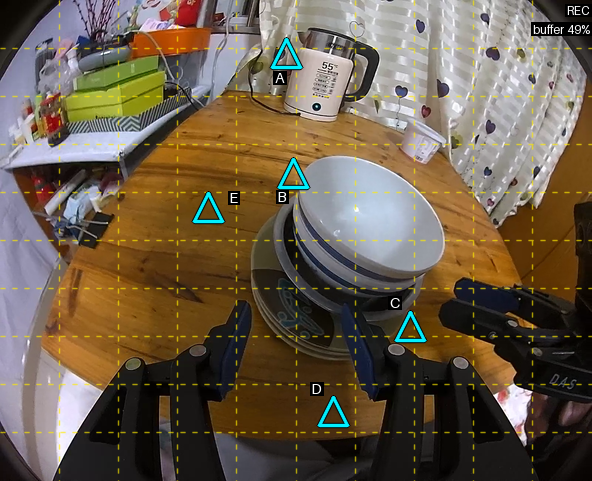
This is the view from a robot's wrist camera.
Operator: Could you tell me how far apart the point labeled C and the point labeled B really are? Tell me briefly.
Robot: ~25 cm
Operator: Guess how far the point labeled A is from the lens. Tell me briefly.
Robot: Approximately 48 cm.
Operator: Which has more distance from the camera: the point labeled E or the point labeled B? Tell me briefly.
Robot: My answer is the point labeled B.
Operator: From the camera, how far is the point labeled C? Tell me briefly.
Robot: 21 cm or so.
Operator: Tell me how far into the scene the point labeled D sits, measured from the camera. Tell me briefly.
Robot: Roughly 15 cm.
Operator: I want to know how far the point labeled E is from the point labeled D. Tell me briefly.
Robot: That's roughly 24 cm.
